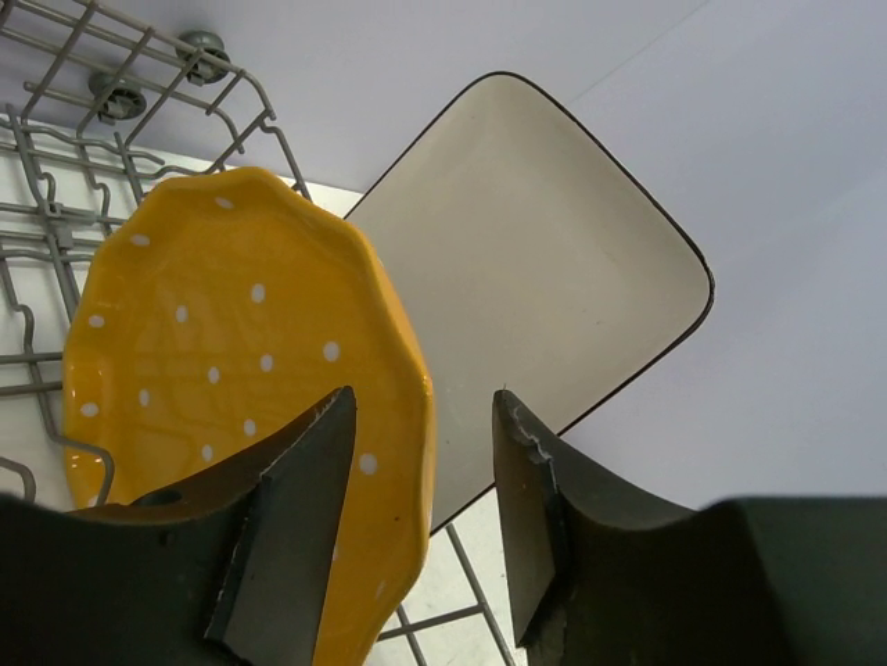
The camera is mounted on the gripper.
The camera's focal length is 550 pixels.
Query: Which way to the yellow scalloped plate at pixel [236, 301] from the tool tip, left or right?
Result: Left
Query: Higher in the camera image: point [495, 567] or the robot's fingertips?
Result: The robot's fingertips
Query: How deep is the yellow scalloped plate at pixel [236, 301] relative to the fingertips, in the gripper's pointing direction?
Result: Roughly 0.04 metres
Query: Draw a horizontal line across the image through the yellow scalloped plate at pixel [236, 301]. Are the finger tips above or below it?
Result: Below
